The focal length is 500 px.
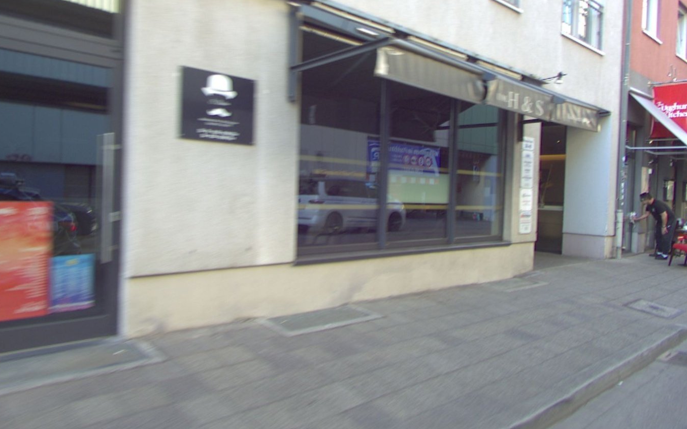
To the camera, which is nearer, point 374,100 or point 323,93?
point 323,93

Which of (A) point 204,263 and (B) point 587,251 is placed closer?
(A) point 204,263

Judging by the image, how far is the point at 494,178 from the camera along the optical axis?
8.77 m

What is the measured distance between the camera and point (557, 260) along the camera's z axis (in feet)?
33.5

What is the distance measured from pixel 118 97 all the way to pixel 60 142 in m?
0.58

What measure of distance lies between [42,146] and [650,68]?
529 inches

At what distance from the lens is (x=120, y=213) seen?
12.9 feet

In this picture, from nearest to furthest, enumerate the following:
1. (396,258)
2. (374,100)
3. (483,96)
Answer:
(483,96)
(396,258)
(374,100)

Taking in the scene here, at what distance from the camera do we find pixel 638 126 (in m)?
12.9

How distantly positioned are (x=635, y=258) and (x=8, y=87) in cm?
1322

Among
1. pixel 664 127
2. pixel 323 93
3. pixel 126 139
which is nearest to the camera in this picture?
pixel 126 139

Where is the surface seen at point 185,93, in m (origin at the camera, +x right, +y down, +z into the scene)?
(-1.36, -1.00, 4.19)

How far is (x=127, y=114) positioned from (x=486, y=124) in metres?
6.94

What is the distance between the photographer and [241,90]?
15.1ft

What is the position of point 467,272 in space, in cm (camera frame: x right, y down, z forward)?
(177, 80, 757)

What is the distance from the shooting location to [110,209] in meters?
3.91

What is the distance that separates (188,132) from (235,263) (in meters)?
1.26

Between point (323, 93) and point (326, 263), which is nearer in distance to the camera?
point (326, 263)

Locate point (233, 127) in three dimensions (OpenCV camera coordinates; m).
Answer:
(-1.03, -0.78, 4.57)

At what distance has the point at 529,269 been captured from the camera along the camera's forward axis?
8950mm

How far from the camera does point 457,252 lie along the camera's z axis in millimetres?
7357

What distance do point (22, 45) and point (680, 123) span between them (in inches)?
513

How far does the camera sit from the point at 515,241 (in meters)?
8.42
